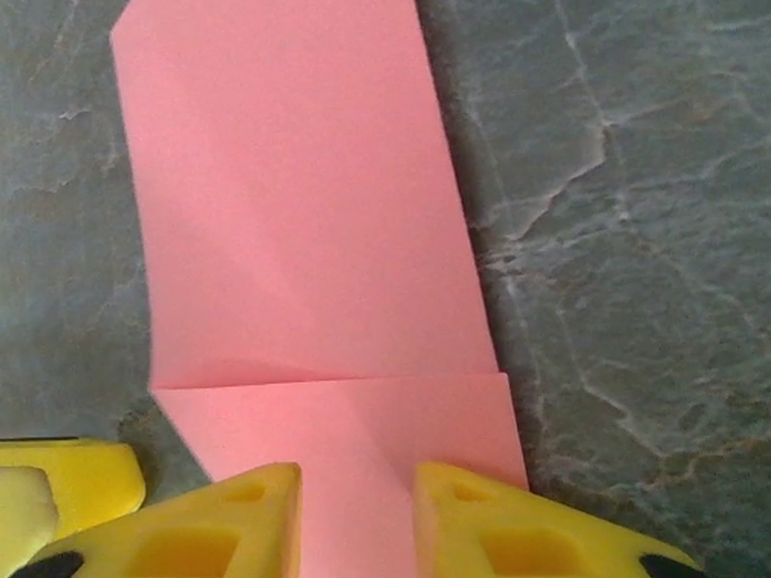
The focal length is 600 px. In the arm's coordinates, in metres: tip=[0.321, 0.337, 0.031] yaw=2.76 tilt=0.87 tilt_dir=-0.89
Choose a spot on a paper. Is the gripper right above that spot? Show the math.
Paper: pixel (312, 271)
Spot straight below the gripper: (402, 472)
Gap right in the picture ≈ -0.023 m
Gap up in the picture ≈ 0.033 m
Picture right, in the arm's axes = (cos(yaw), sin(yaw)) = (cos(2.76), sin(2.76)) = (-0.928, 0.372)
Picture up, in the arm's axes = (-sin(yaw), cos(yaw)) = (-0.372, -0.928)
Move = gap right × picture right + gap up × picture up = -0.023 × (-0.928, 0.372) + 0.033 × (-0.372, -0.928) = (0.009, -0.039) m
New position = tip + move = (0.321, 0.337) + (0.009, -0.039) = (0.330, 0.298) m
Length of the move = √(0.009² + (-0.039)²) = 0.040 m
Lined up (within 0.02 m)? 0.040 ≥ 0.02, so no
